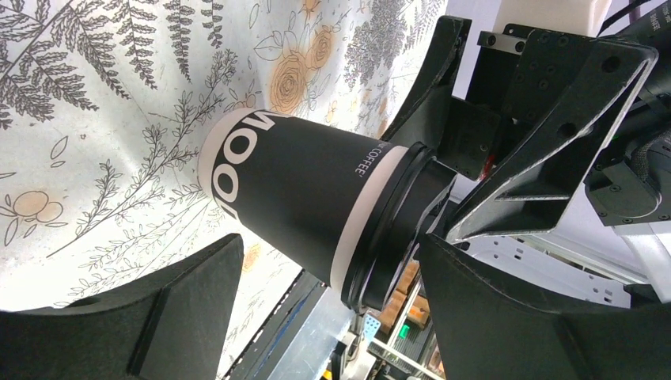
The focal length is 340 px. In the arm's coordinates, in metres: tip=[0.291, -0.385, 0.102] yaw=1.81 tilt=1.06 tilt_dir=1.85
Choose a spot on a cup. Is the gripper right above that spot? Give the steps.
Cup: pixel (301, 197)
Spot straight below the gripper: (296, 219)
Gap right in the picture ≈ 0.008 m
Gap up in the picture ≈ 0.006 m
Picture right, in the arm's axes = (cos(yaw), sin(yaw)) = (cos(1.81), sin(1.81)) = (-0.237, 0.972)
Picture up, in the arm's axes = (-sin(yaw), cos(yaw)) = (-0.972, -0.237)
Move = gap right · picture right + gap up · picture up = 0.008 · (-0.237, 0.972) + 0.006 · (-0.972, -0.237) = (-0.008, 0.006) m
Target = tip + move = (0.291, -0.385) + (-0.008, 0.006) = (0.283, -0.379) m
Distance to move = √((-0.008)² + 0.006²) = 0.010 m
Lined up (within 0.02 m)? 0.010 < 0.02, so yes
